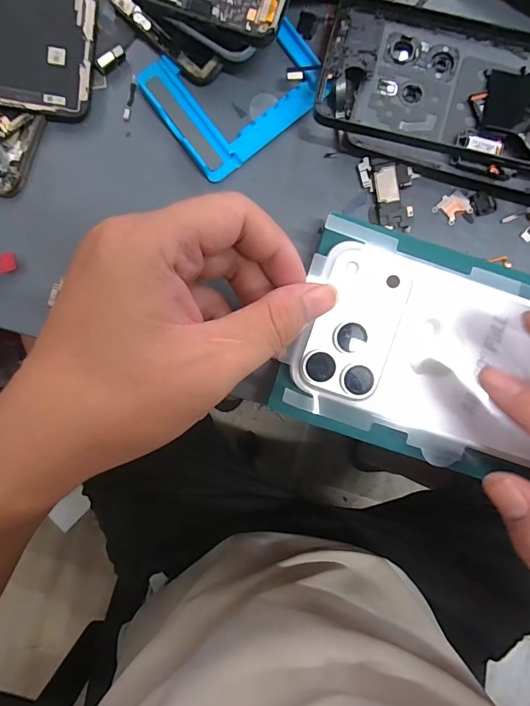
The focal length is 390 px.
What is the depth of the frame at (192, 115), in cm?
21.0
